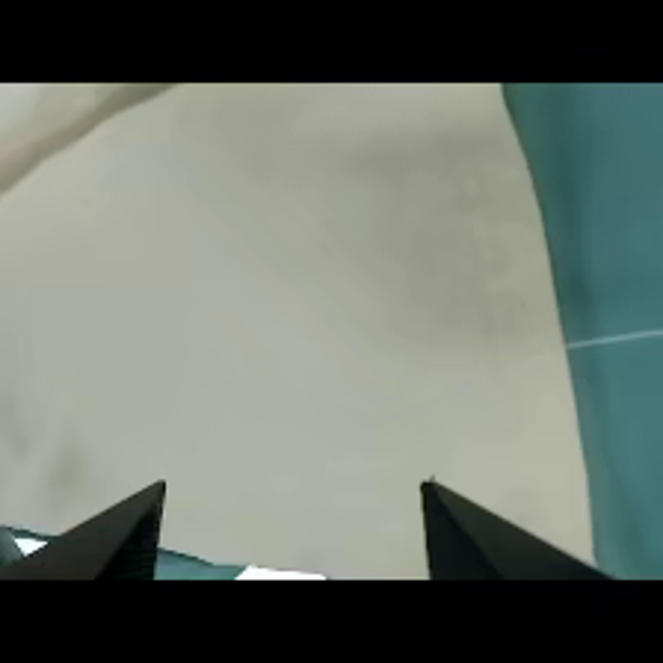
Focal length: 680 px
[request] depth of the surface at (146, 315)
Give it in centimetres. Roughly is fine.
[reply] Roughly 31 centimetres from the viewpoint.
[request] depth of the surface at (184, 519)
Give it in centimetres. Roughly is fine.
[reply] Roughly 34 centimetres from the viewpoint.
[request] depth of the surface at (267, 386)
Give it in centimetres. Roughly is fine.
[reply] Roughly 28 centimetres from the viewpoint.
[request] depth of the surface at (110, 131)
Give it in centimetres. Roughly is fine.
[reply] Roughly 29 centimetres from the viewpoint.
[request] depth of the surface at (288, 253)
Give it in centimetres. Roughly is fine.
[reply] Roughly 25 centimetres from the viewpoint.
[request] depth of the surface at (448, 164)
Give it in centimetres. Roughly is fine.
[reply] Roughly 21 centimetres from the viewpoint.
